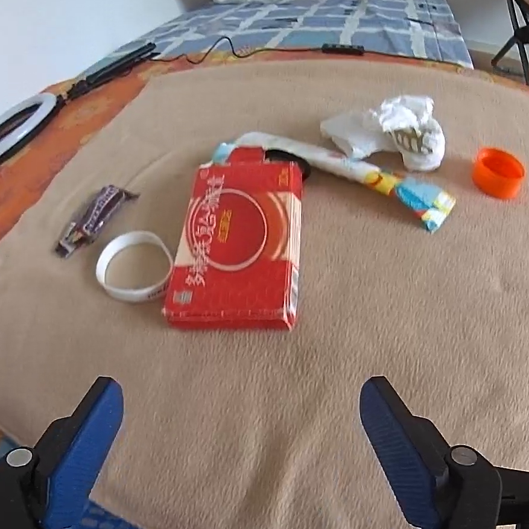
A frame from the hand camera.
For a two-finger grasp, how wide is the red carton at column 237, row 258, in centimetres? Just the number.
7.8
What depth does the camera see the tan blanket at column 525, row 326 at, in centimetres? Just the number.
18.0
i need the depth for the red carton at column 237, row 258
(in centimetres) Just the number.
22.7
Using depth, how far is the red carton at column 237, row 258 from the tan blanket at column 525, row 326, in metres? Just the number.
0.190
